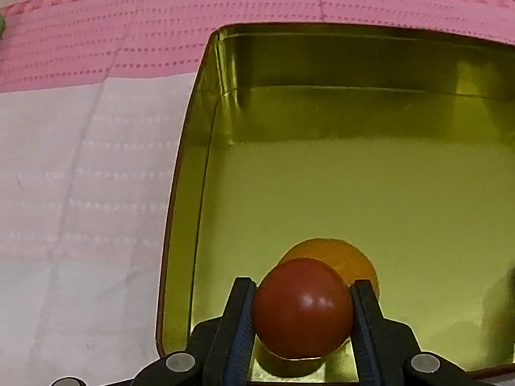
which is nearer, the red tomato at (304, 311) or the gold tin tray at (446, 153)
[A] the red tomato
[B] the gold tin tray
A
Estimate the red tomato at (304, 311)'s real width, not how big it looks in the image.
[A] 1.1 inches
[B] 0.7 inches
A
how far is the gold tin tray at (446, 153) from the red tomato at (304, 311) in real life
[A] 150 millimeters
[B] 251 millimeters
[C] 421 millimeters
A
